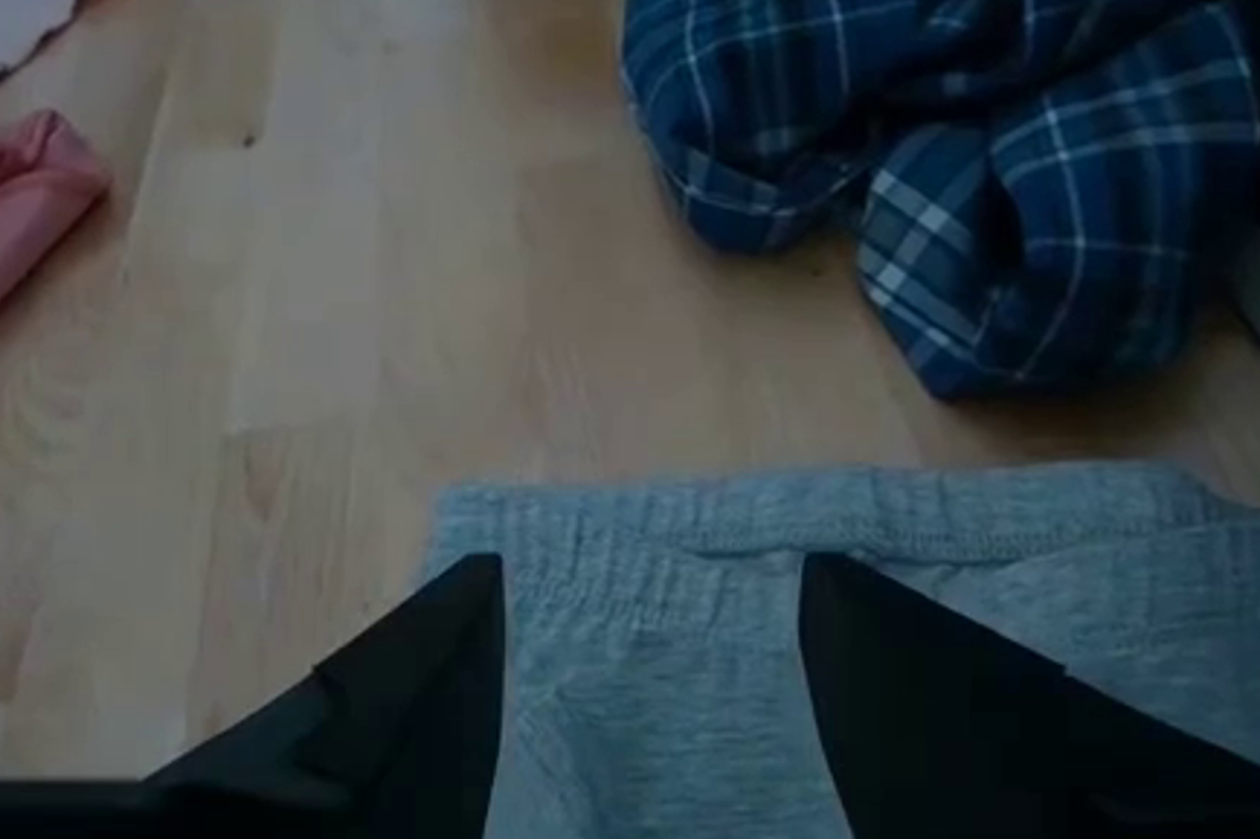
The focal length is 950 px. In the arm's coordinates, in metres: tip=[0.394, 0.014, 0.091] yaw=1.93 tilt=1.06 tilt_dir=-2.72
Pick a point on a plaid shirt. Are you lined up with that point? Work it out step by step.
Plaid shirt: at (976, 94)
Spot straight below the gripper: (671, 830)
Offset right in the picture ≈ 0.088 m
Offset up in the picture ≈ 0.151 m
Picture right, in the arm's axes = (cos(yaw), sin(yaw)) = (cos(1.93), sin(1.93)) = (-0.352, 0.936)
Picture up, in the arm's axes = (-sin(yaw), cos(yaw)) = (-0.936, -0.352)
Move = offset right · picture right + offset up · picture up = 0.088 · (-0.352, 0.936) + 0.151 · (-0.936, -0.352) = (-0.172, 0.029) m
Target = tip + move = (0.394, 0.014) + (-0.172, 0.029) = (0.222, 0.043) m
Length of the move = √((-0.172)² + 0.029²) = 0.174 m
Lined up (within 0.02 m)? 0.174 ≥ 0.02, so no
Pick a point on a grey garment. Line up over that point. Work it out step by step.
Grey garment: at (1209, 602)
Spot straight below the gripper: (671, 830)
Offset right in the picture ≈ 0.109 m
Offset up in the picture ≈ 0.036 m
Picture right, in the arm's axes = (cos(yaw), sin(yaw)) = (cos(1.93), sin(1.93)) = (-0.352, 0.936)
Picture up, in the arm's axes = (-sin(yaw), cos(yaw)) = (-0.936, -0.352)
Move = offset right · picture right + offset up · picture up = 0.109 · (-0.352, 0.936) + 0.036 · (-0.936, -0.352) = (-0.072, 0.089) m
Target = tip + move = (0.394, 0.014) + (-0.072, 0.089) = (0.322, 0.103) m
Length of the move = √((-0.072)² + 0.089²) = 0.114 m
Lined up to begin with (within 0.02 m)? 0.114 ≥ 0.02, so no
